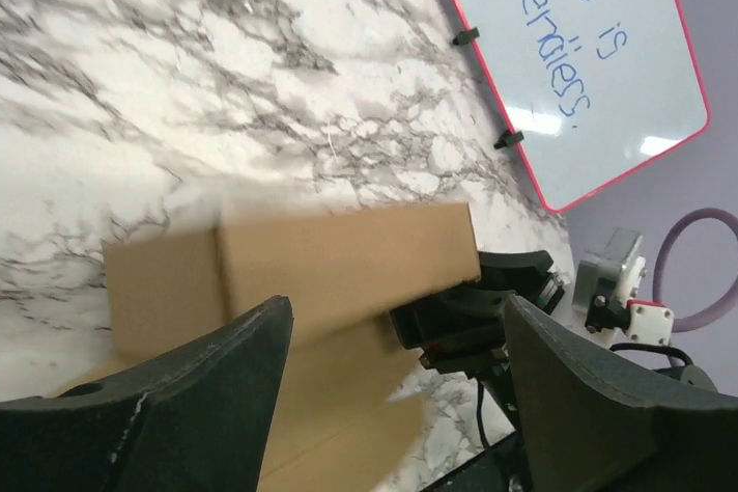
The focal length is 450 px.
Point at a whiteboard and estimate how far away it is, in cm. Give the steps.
Location: (586, 56)
Edges: (500, 105), (683, 25)
Size in the image = sqrt((683 - 500)^2 + (105 - 25)^2) = 200 px
Actual size ≈ 29.2 cm
Depth = focal length * actual size / size in the image = 450 * 29.2 / 200 = 65.7 cm
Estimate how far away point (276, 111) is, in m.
0.34
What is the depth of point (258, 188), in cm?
31.8
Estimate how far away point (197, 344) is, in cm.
10.0
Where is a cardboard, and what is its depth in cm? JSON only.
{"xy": [357, 263], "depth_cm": 21.1}
